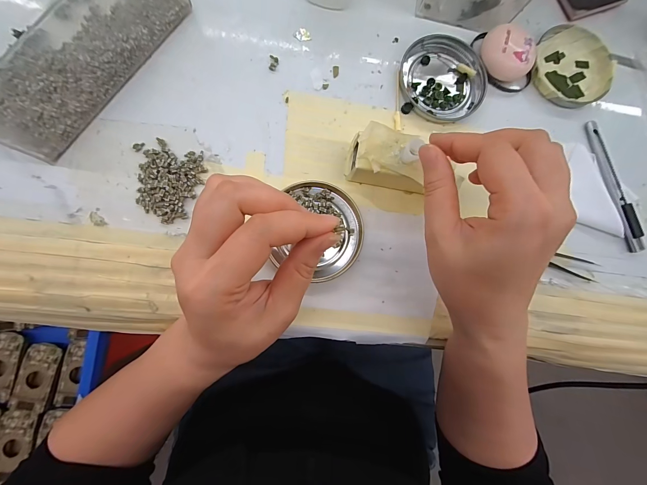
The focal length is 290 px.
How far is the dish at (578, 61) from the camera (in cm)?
27.7
